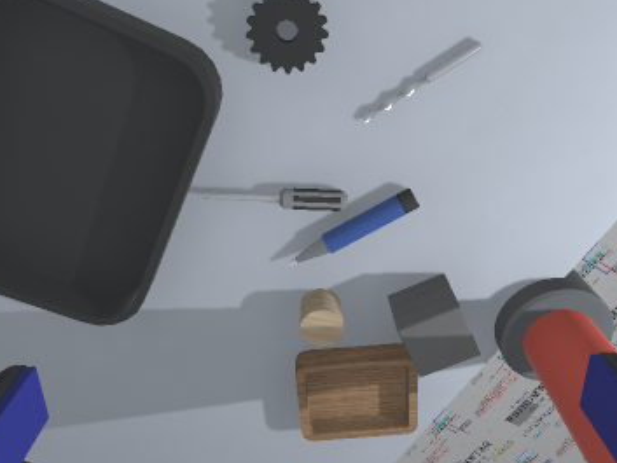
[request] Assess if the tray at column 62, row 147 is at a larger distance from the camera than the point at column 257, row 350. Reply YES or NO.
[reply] NO
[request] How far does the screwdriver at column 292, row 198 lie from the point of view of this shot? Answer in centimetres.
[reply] Looks like 38.2 centimetres.
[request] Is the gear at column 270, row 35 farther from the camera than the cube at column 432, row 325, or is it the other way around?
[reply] That would be the cube.
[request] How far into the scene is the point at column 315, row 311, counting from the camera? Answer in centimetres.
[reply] 40.6 centimetres.
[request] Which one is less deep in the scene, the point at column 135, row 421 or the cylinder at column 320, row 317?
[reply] It's the cylinder at column 320, row 317.
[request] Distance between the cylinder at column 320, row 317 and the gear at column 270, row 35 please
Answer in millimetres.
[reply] 202 millimetres or so.
